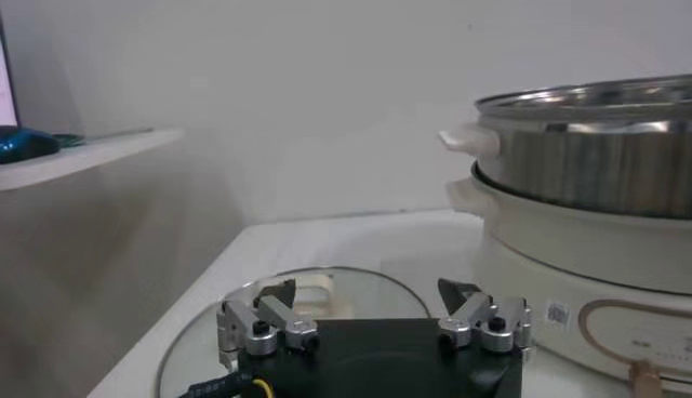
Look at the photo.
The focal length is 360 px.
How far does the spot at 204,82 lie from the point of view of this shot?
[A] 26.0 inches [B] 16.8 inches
[A]
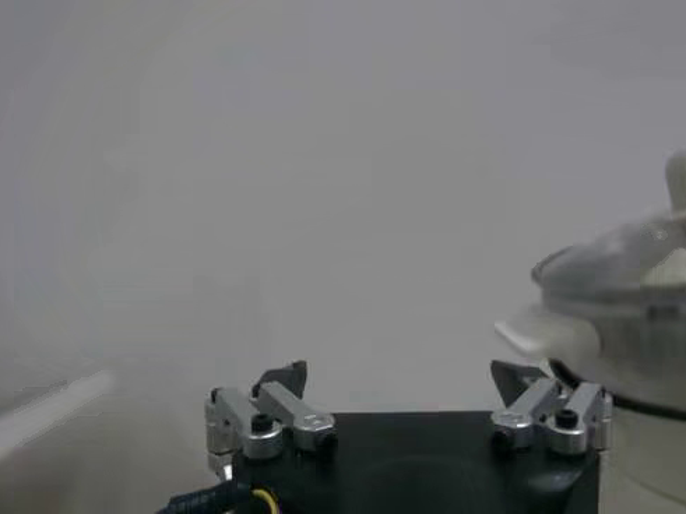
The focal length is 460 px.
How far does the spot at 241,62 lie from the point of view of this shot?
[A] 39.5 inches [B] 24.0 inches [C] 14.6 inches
[B]
